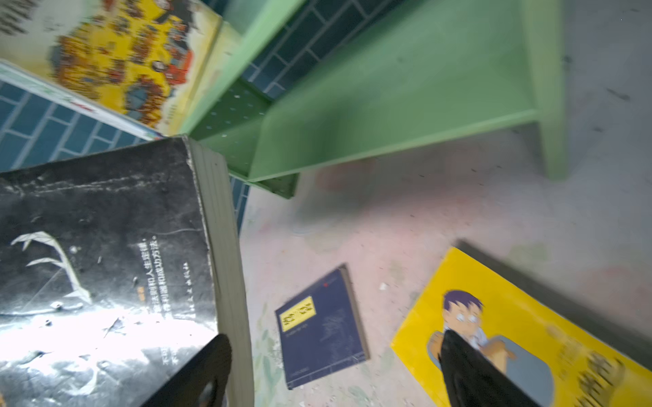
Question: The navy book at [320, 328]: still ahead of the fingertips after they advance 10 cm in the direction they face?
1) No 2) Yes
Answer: 2

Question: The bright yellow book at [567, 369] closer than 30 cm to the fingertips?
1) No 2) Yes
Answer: 2

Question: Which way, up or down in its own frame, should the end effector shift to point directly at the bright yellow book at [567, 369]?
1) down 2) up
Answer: 1

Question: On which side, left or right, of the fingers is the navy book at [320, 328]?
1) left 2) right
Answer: 1

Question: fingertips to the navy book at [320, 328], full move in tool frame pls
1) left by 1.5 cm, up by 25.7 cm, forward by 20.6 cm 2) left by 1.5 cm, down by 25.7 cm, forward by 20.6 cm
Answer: 2

